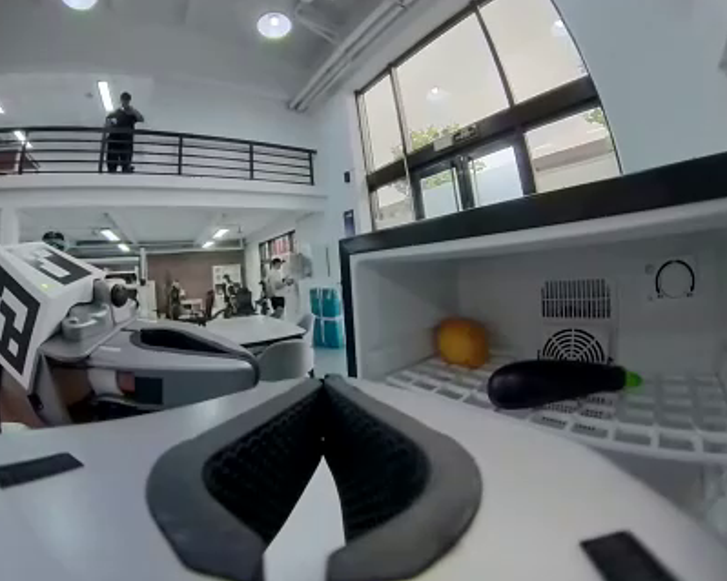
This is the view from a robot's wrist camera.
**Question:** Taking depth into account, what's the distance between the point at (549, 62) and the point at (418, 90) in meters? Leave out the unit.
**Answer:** 1.81

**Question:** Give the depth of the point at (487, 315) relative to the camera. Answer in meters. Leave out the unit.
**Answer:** 0.41

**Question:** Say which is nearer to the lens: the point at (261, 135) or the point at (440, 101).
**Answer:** point at (440, 101)

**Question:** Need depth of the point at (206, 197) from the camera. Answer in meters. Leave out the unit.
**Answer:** 3.56

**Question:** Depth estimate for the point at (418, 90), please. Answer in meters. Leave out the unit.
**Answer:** 3.29

